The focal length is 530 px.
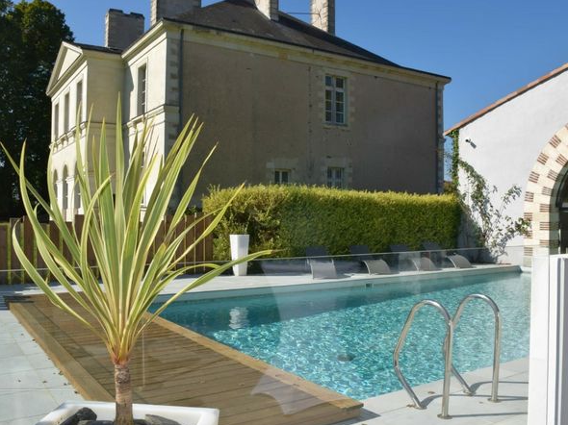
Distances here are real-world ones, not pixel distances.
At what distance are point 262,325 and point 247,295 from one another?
145cm

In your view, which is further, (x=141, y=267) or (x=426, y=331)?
(x=426, y=331)

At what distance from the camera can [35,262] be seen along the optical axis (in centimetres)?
845

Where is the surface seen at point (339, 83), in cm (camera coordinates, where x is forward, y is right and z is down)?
(2012, 208, -487)

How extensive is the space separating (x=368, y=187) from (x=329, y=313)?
46.1ft

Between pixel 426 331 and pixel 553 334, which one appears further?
pixel 426 331

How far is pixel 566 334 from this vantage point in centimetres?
248

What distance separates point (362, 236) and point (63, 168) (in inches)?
531

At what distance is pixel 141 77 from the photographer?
18283 millimetres

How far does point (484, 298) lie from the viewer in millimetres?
4439

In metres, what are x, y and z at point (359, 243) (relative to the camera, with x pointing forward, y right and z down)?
(14.88, 2.10, 0.87)

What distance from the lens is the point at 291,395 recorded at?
340cm

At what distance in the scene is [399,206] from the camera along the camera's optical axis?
15.7 metres

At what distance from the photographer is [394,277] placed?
809 cm

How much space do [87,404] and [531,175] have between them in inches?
550

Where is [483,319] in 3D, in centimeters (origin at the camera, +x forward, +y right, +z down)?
(452, 169, 91)

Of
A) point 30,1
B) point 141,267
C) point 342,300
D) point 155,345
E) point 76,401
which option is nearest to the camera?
point 141,267

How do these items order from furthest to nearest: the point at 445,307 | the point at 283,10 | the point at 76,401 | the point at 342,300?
the point at 283,10 > the point at 342,300 > the point at 445,307 > the point at 76,401

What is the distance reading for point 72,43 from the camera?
19.9m

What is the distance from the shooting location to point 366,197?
15.0m

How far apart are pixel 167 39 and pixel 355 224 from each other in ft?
25.6

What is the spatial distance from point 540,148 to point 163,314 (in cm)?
1278

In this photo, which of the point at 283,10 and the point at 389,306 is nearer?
the point at 389,306
